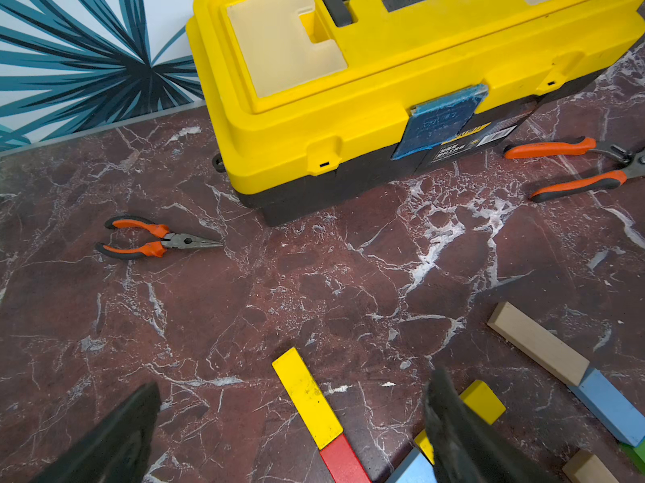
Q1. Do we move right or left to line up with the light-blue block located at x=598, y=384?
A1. The answer is right.

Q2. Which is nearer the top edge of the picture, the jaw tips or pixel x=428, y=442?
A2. The jaw tips are closer to the top edge than pixel x=428, y=442.

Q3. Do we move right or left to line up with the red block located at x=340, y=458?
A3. The answer is right.

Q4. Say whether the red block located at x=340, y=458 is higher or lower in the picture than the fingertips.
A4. In the picture, the red block located at x=340, y=458 appears lower than the fingertips.

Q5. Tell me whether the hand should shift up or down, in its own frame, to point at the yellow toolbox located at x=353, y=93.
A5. In the gripper's own frame, the vertical direction toward the yellow toolbox located at x=353, y=93 is up.

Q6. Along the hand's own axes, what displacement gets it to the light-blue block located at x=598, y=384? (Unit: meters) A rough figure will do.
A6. Go 0.31 m to the right, 0.16 m down and 0.12 m forward.

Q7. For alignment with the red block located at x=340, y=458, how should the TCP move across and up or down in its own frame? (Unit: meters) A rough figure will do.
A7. To line the gripper up with the red block located at x=340, y=458 in its own frame, it should move 0.05 m to the right and 0.21 m down.

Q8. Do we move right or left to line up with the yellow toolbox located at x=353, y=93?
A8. The answer is right.

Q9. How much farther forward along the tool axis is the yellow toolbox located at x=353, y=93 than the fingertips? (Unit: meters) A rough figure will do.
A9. Looks like 0.14 m.

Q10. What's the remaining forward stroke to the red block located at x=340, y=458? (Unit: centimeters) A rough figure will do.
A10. About 8 cm, forward only.

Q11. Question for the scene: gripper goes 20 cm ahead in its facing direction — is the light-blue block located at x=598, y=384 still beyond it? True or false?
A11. false

